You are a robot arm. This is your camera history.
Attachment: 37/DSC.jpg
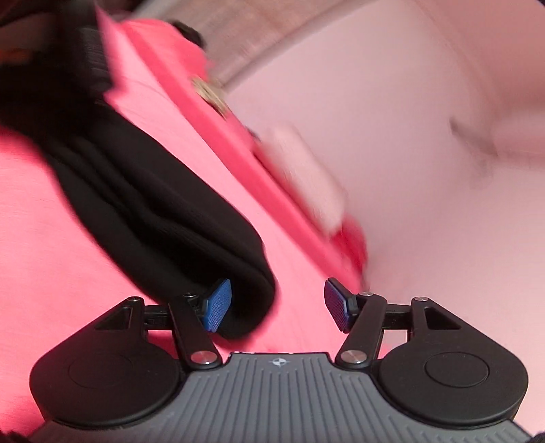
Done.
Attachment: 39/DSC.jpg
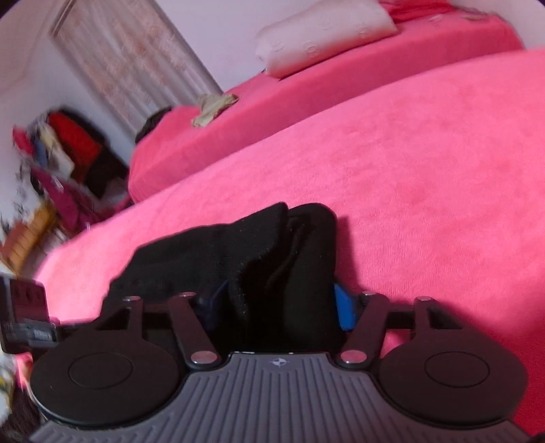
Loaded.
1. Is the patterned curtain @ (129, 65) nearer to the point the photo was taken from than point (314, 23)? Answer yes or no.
no
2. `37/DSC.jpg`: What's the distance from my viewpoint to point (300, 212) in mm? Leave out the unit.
1076
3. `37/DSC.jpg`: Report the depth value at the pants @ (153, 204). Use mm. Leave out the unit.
141
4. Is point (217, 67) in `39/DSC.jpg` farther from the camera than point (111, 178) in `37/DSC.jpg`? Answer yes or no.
yes
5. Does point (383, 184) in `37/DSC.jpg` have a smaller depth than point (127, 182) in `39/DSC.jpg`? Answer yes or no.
yes
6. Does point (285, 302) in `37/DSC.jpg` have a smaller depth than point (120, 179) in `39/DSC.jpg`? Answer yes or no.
yes
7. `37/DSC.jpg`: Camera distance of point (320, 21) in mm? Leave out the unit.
1348
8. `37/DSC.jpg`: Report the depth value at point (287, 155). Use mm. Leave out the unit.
1042
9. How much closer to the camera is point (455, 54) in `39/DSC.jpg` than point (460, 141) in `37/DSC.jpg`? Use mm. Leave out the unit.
882
